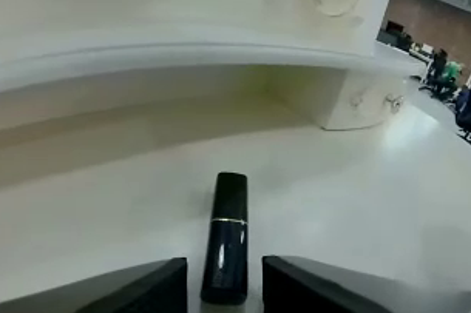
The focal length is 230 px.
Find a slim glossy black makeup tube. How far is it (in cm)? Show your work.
Position in the image: (226, 232)
Opposite edges: (209, 238), (247, 238)
Size in the image = 247 - 209 = 38 px
Real size ≈ 2.0 cm
Depth = focal length * real size / size in the image = 230 * 2.0 / 38 = 12.1 cm
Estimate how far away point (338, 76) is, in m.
0.206
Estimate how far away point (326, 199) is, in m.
0.162
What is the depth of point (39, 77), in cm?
8.6
